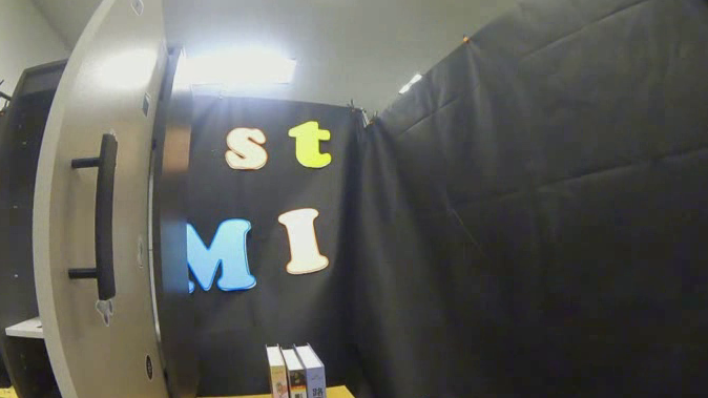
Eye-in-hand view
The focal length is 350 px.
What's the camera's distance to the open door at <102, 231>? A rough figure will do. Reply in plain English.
Looks like 19 cm.
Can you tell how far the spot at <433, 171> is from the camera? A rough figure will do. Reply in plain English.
I'd estimate 106 cm.
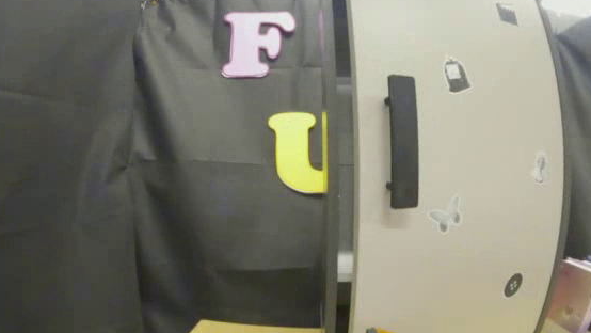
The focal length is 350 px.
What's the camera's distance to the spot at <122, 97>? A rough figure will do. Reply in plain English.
Looks like 112 cm.
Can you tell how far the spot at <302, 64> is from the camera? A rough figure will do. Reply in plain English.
I'd estimate 132 cm.
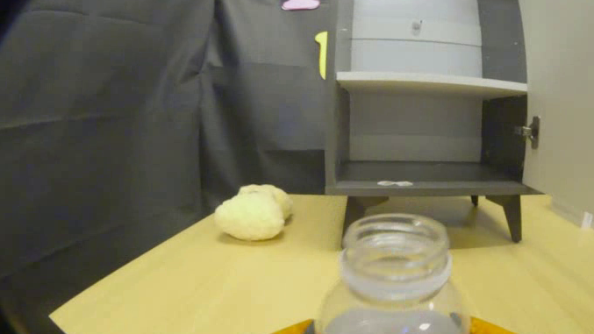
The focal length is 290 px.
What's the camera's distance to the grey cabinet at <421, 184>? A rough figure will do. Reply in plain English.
Looks like 41 cm.
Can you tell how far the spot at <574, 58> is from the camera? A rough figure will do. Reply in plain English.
I'd estimate 21 cm.
